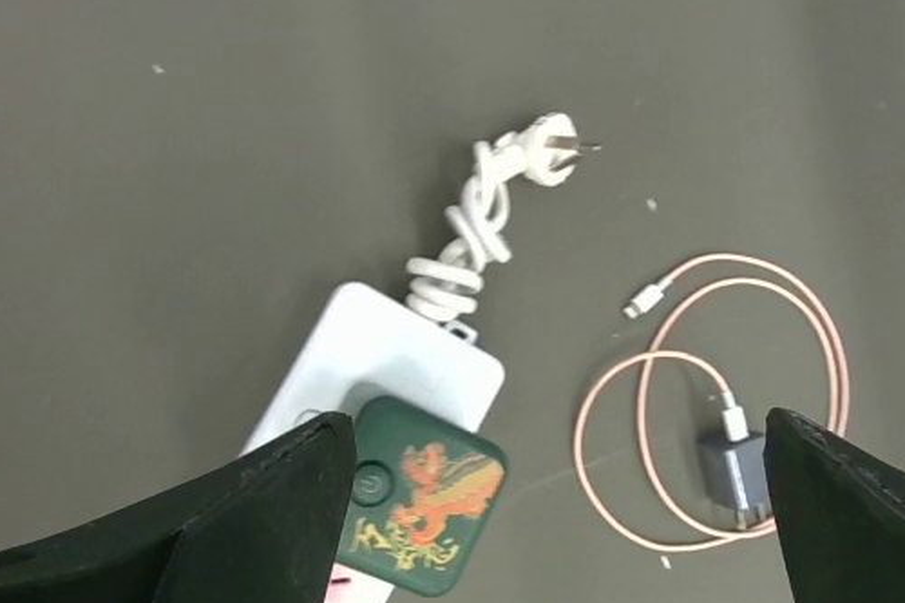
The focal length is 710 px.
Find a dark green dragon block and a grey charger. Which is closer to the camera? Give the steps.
Dark green dragon block: pixel (426, 489), depth ≈ 23.4 cm
Grey charger: pixel (733, 473), depth ≈ 35.3 cm
Compare the depths: 23.4 < 35.3
Closer: dark green dragon block
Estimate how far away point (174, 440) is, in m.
0.287
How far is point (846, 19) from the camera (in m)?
0.405
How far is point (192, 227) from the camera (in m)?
0.288
